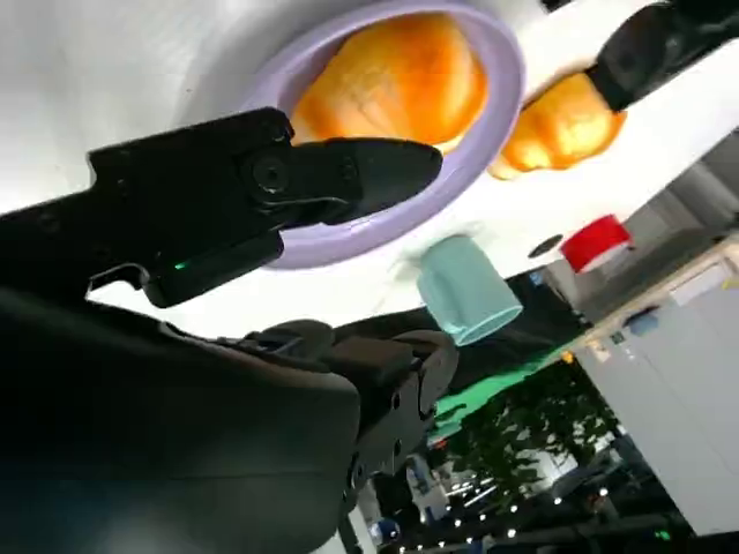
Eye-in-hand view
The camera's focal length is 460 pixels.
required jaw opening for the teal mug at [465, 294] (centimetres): 8.0
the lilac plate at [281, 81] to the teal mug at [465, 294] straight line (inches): 12.2
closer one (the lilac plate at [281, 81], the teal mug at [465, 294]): lilac plate
